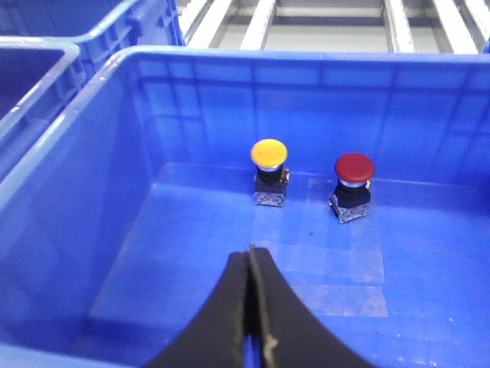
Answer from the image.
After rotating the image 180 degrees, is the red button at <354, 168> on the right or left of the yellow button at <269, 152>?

Left.

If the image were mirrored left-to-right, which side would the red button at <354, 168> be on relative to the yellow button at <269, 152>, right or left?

Left.

